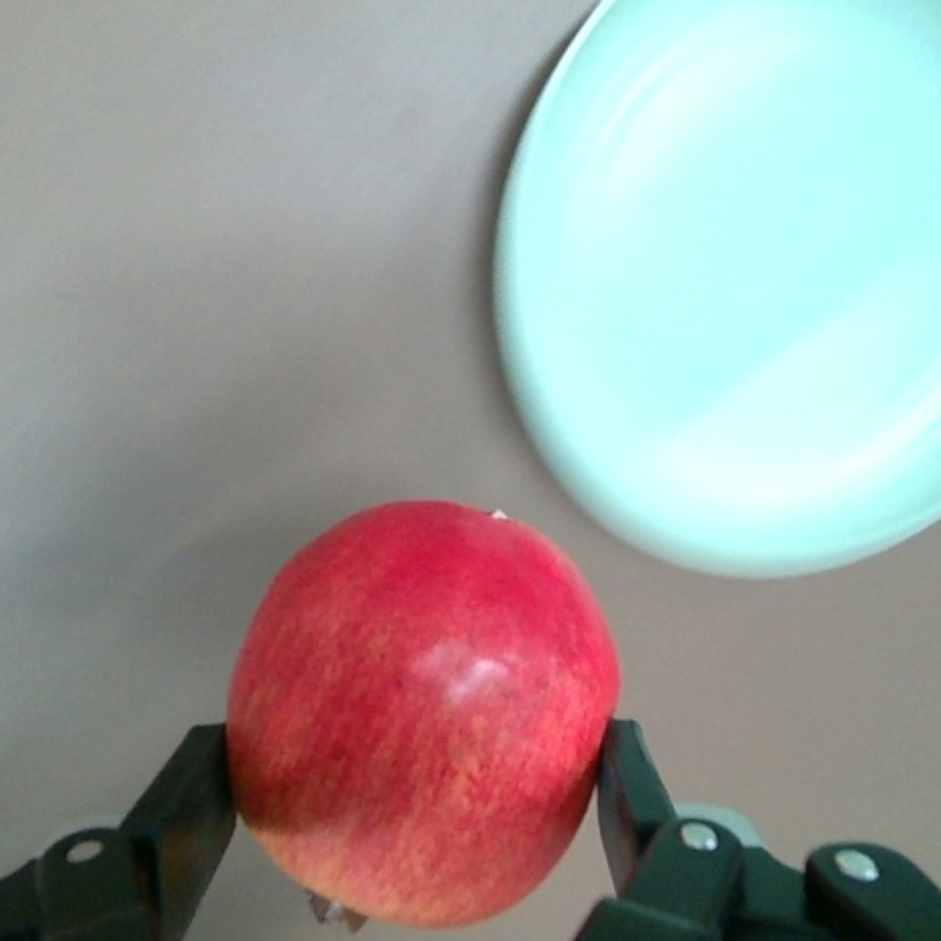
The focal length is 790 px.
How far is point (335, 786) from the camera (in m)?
0.13
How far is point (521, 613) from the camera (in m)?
0.14
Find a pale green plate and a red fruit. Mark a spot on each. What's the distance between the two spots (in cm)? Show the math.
Pale green plate: pixel (809, 205), depth ≈ 28.2 cm
Red fruit: pixel (427, 678), depth ≈ 12.8 cm
Offset across the image ≈ 18.2 cm
Depth offset = 28.2 - 12.8 = 15.4 cm
Total distance = √(offset across the image² + depth offset²) = √(18.2² + 15.4²) = 23.8 cm
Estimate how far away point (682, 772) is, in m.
0.36
